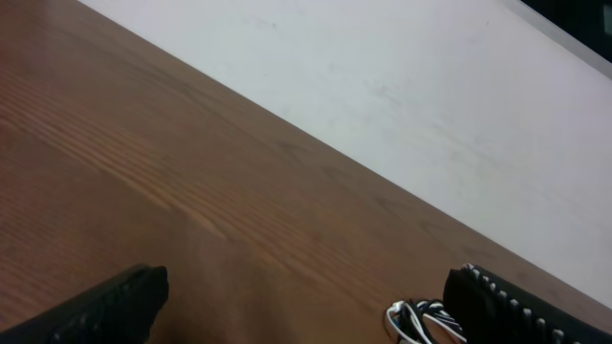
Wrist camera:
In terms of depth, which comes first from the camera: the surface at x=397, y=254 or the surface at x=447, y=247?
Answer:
the surface at x=397, y=254
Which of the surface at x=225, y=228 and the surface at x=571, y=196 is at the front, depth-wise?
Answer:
the surface at x=225, y=228
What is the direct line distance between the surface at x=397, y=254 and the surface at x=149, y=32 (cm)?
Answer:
58 centimetres
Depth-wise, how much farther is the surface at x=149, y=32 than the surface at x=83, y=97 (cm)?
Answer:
20 centimetres
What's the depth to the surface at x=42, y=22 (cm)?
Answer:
46 centimetres
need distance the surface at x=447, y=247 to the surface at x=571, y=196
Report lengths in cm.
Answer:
29 centimetres
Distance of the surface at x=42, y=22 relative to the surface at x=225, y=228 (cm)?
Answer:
44 centimetres
